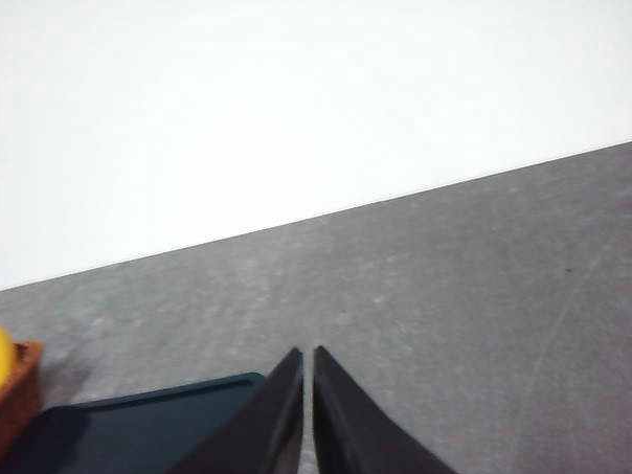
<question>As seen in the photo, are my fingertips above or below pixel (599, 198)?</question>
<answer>below</answer>
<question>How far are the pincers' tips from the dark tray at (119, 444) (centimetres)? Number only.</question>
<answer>38</answer>
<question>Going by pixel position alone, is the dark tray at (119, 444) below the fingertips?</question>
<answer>yes</answer>
